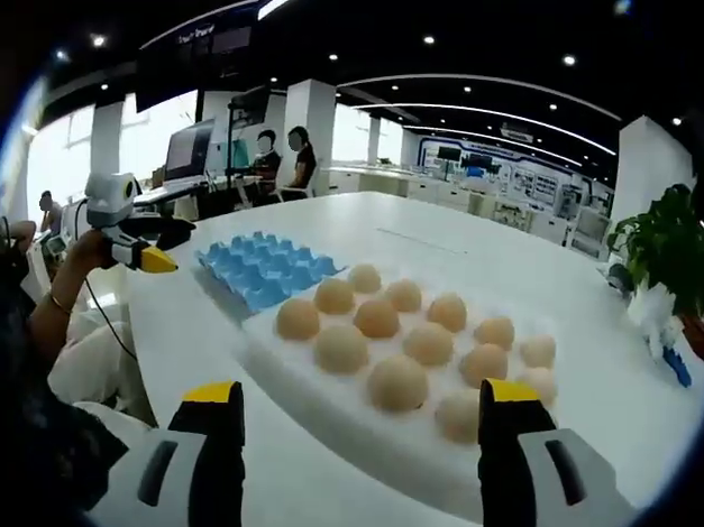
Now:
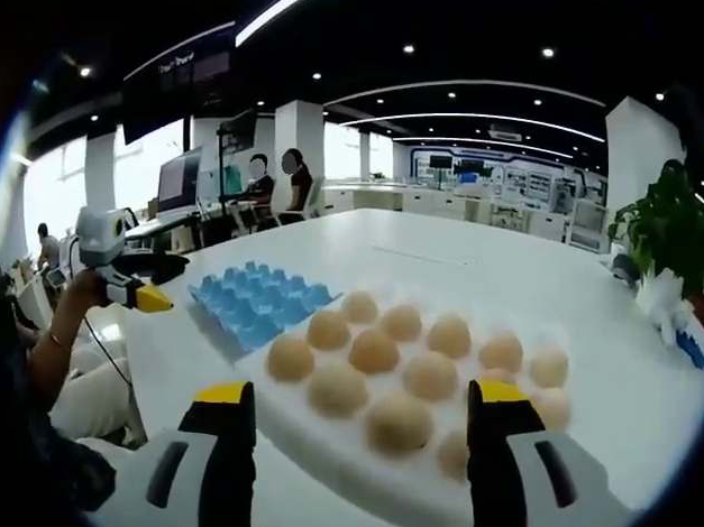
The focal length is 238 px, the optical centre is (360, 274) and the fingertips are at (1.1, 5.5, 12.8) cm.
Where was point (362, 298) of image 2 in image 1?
[368, 271]
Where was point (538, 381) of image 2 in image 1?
[528, 362]
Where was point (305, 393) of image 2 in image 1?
[311, 351]
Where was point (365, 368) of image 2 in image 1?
[368, 333]
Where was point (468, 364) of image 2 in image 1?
[464, 339]
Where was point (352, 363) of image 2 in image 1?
[356, 328]
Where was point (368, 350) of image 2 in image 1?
[372, 317]
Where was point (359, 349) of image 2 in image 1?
[363, 316]
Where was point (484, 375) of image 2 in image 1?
[478, 350]
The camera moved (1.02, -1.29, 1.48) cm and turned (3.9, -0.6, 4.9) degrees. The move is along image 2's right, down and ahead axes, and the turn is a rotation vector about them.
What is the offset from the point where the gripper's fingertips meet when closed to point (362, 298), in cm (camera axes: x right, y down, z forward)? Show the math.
Same point in image 1: (368, 271)
Lens distortion: small
Without the rotation = (368, 271) rotated by (-3.9, 0.6, -4.9) degrees = (371, 286)
Disparity in y = 286 − 298 = -12 px
Pixels from centre = 286 − 274 = 12 px
Depth = (focal length × move down − pixels from centre × move ahead) / disparity = (238 × (-1.29) − 12 × 1.48) / (-12) = (-307.02 − 17.76) / (-12) = -324.78 / (-12) = 27.1 cm
Right of the camera = (x − centre x) × depth / focal length = (362 − 360) × 27.1 / 238 = 0.2 cm
Down from the camera = (y − centre y) × depth / focal length = (298 − 274) × 27.1 / 238 = 2.7 cm
From the fingertips = (right, down, depth) − fingertips = (0.2, 2.7, 27.1) − (1.1, 5.5, 12.8) = (-0.9, -2.8, 14.3) cm
Would the fingertips close on that exact spot? no
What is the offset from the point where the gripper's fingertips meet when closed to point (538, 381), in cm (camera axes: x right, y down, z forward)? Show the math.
Same point in image 1: (528, 362)
Lens distortion: too large to triangulate
Depth ≈ 14.3 cm
Right of the camera ≈ 15.0 cm
Down from the camera ≈ 9.1 cm
From the fingertips = (right, down, depth) − fingertips = (15.0, 9.1, 14.3) − (1.1, 5.5, 12.8) = (13.9, 3.6, 1.5) cm
Would the fingertips close on that exact spot? no
